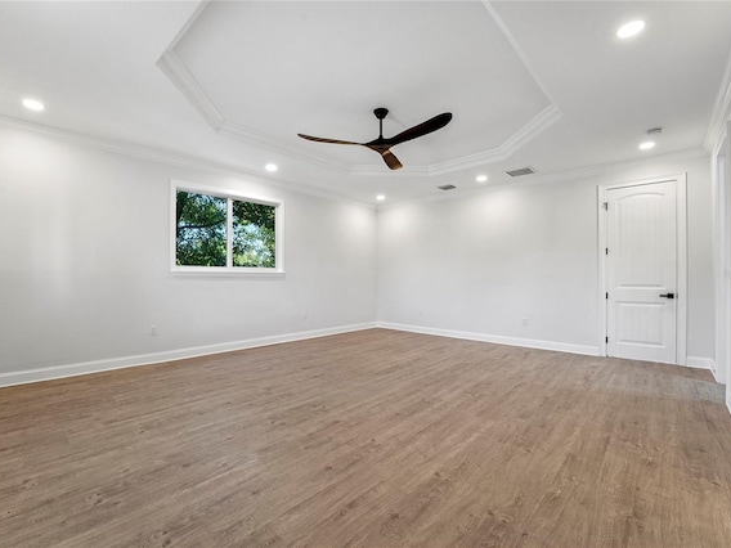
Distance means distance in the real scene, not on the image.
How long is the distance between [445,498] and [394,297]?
5.71m

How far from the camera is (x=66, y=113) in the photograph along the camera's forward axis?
3.40 m

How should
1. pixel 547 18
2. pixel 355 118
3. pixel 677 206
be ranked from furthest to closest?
pixel 677 206 > pixel 355 118 > pixel 547 18

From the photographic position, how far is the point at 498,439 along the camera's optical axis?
7.84ft

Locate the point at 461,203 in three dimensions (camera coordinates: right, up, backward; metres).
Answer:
(1.75, 1.29, -6.41)

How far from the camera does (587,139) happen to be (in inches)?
160

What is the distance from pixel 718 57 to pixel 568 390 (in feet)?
9.46

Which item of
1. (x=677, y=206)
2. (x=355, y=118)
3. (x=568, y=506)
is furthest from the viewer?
(x=677, y=206)

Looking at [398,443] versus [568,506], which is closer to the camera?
[568,506]

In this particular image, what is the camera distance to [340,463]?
205 centimetres

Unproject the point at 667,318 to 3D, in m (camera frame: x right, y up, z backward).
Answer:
(3.85, -0.57, -4.53)

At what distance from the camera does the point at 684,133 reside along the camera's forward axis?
390 centimetres

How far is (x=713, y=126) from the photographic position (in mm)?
3658

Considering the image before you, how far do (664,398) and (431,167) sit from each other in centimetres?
398

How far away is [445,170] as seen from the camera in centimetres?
535

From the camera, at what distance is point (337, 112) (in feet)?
11.9

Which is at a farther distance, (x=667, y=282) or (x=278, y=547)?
(x=667, y=282)

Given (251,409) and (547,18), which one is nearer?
(547,18)

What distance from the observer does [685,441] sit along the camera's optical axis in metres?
2.39

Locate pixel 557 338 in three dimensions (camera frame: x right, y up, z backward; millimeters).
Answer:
(2902, -984, -5323)

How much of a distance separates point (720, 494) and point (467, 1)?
10.1 ft

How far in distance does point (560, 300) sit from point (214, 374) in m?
4.93

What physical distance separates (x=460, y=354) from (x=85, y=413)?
4.23 m
